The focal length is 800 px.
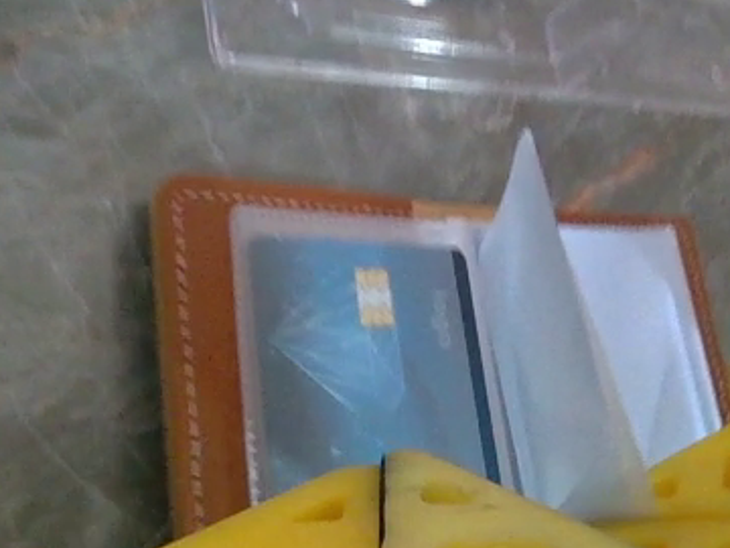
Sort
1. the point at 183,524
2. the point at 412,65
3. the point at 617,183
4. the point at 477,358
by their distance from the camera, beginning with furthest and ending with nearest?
1. the point at 617,183
2. the point at 412,65
3. the point at 477,358
4. the point at 183,524

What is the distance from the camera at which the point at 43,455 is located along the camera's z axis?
0.409ft

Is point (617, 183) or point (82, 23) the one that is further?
point (617, 183)

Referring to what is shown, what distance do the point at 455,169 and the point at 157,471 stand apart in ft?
0.306

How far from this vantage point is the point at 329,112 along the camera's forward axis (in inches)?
6.54

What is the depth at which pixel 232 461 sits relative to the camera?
0.128m

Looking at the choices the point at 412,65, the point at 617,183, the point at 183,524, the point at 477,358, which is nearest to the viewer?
the point at 183,524

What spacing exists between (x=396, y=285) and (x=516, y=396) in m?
0.032

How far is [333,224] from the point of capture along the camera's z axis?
0.486ft

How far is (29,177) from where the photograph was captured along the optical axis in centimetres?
13.0

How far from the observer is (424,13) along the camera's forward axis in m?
0.186

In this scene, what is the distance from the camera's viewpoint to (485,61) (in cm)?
19.5

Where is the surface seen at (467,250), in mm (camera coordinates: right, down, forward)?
(21, -5, 163)

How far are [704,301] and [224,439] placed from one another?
0.147 metres

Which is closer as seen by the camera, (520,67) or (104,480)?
(104,480)

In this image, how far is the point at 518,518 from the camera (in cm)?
7.6

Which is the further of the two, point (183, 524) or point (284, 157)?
point (284, 157)

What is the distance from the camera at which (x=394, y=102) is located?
17.7 cm

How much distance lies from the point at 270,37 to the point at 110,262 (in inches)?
2.27

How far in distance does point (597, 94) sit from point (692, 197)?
0.049 metres

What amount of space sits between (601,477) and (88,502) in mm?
80

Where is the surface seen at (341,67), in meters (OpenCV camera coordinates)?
(-0.005, -0.044, 0.169)

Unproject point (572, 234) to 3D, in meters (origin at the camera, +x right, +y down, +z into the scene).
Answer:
(0.051, -0.010, 0.193)
